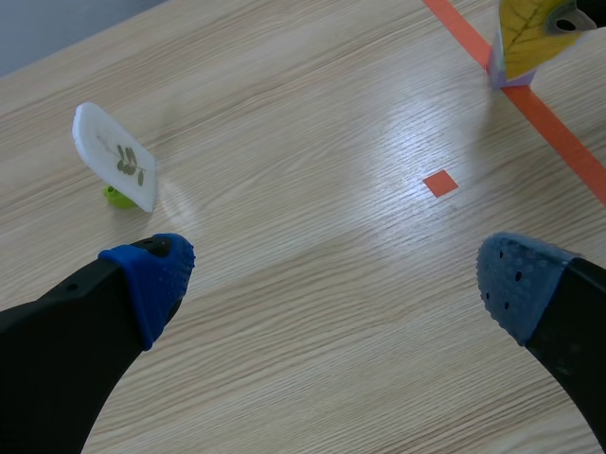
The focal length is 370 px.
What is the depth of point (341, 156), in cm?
33.3
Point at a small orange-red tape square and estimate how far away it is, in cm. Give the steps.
Position in the image: (440, 183)
Opposite edges: (430, 189), (451, 177)
Size in pixels = √((451 − 430)² + (189 − 177)²) = 24 px
Real size ≈ 1.9 cm
Depth = focal length × real size / size in pixels = 370 × 1.9 / 24 = 29.3 cm
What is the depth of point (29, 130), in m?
0.433
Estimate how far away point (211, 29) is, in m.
0.429
